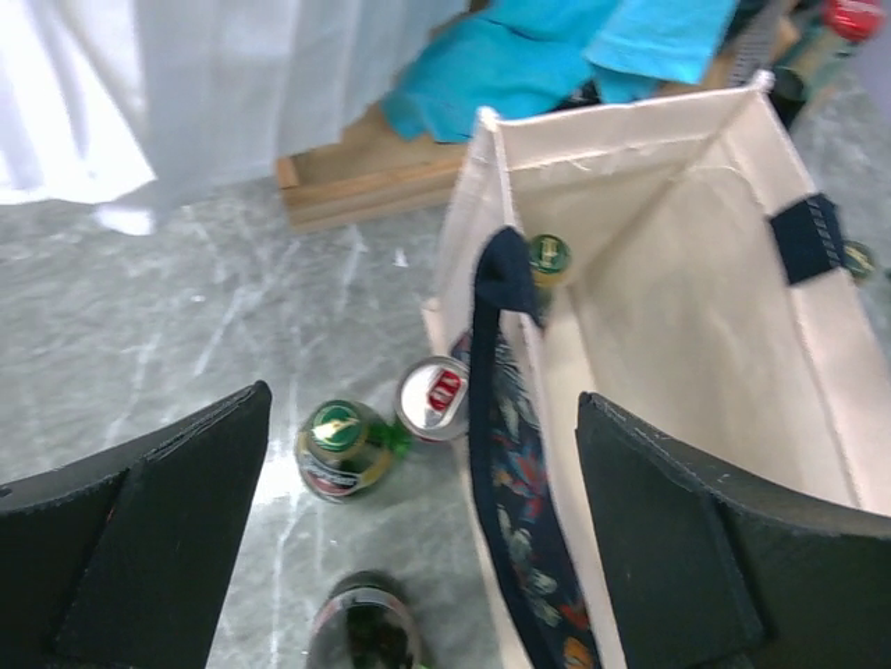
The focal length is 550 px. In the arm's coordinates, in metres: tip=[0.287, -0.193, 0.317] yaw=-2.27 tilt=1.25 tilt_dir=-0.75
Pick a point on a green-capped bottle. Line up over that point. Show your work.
Green-capped bottle: at (549, 251)
Spot straight below the gripper: (383, 482)
Offset right in the picture: about 0.080 m
Offset up in the picture: about 0.117 m
Picture right, in the arm's axes = (cos(yaw), sin(yaw)) = (cos(-2.27), sin(-2.27)) = (-0.644, -0.765)
Picture up, in the arm's axes = (-sin(yaw), cos(yaw)) = (0.765, -0.644)
Move = offset right * picture right + offset up * picture up = 0.080 * (-0.644, -0.765) + 0.117 * (0.765, -0.644) = (0.038, -0.137) m
Goal = tip + move = (0.287, -0.193) + (0.038, -0.137) = (0.325, -0.330) m
Distance to move = sqrt(0.038^2 + (-0.137)^2) = 0.142 m
Lined up before the move (within 0.02 m)? 0.142 >= 0.02, so no
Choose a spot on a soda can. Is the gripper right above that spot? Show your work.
Soda can: at (432, 390)
Spot straight below the gripper: (383, 482)
Offset right in the picture: about 0.024 m
Offset up in the picture: about 0.050 m
Picture right, in the arm's axes = (cos(yaw), sin(yaw)) = (cos(-2.27), sin(-2.27)) = (-0.644, -0.765)
Picture up, in the arm's axes = (-sin(yaw), cos(yaw)) = (0.765, -0.644)
Move = offset right * picture right + offset up * picture up = 0.024 * (-0.644, -0.765) + 0.050 * (0.765, -0.644) = (0.023, -0.051) m
Goal = tip + move = (0.287, -0.193) + (0.023, -0.051) = (0.310, -0.244) m
Distance to move = sqrt(0.023^2 + (-0.051)^2) = 0.056 m
Lined up (within 0.02 m)? 0.056 >= 0.02, so no
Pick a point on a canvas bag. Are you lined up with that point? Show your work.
Canvas bag: at (706, 310)
Spot straight below the gripper: (383, 482)
Offset right in the picture: about 0.184 m
Offset up in the picture: about 0.098 m
Picture right, in the arm's axes = (cos(yaw), sin(yaw)) = (cos(-2.27), sin(-2.27)) = (-0.644, -0.765)
Picture up, in the arm's axes = (-sin(yaw), cos(yaw)) = (0.765, -0.644)
Move = offset right * picture right + offset up * picture up = 0.184 * (-0.644, -0.765) + 0.098 * (0.765, -0.644) = (-0.044, -0.204) m
Goal = tip + move = (0.287, -0.193) + (-0.044, -0.204) = (0.243, -0.397) m
Distance to move = sqrt((-0.044)^2 + (-0.204)^2) = 0.209 m
Lined up (within 0.02 m)? 0.209 >= 0.02, so no
